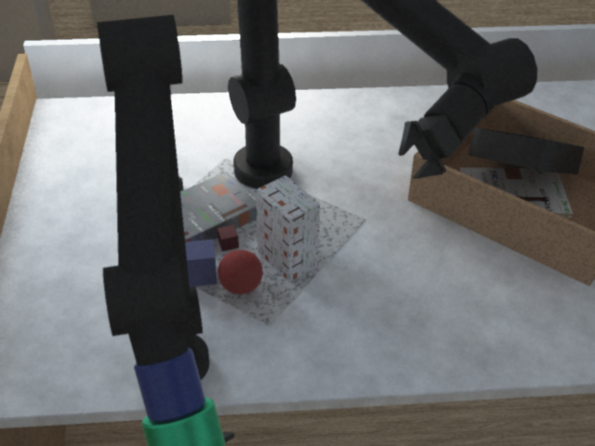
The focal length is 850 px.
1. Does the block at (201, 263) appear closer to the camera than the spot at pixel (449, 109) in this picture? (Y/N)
N
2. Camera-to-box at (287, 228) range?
1.50 m
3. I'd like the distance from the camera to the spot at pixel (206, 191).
1.72 m
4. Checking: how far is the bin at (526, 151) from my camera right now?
1.64 m
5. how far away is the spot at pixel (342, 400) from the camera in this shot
1.40 m
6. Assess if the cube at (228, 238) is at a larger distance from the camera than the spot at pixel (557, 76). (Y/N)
N
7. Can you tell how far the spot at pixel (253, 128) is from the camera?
1.71 m
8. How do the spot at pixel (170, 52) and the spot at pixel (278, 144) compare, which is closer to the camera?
The spot at pixel (170, 52)
